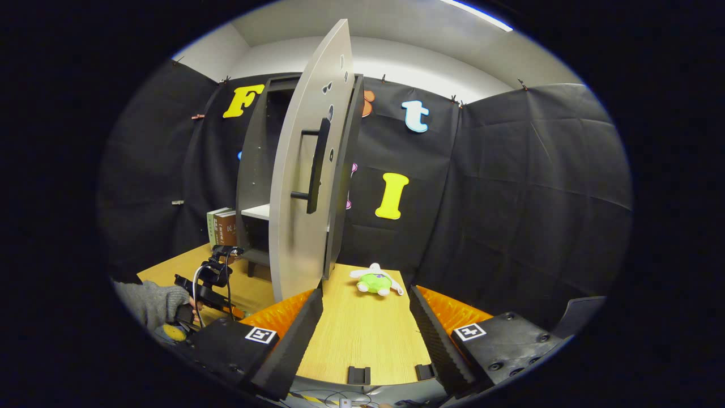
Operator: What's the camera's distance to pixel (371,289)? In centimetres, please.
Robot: About 68.8 centimetres
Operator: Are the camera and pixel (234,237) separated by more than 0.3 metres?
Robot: Yes
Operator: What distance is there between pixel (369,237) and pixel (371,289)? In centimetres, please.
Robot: About 42.9 centimetres
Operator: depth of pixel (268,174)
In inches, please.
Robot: About 25.4 inches
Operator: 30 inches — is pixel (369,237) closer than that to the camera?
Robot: No
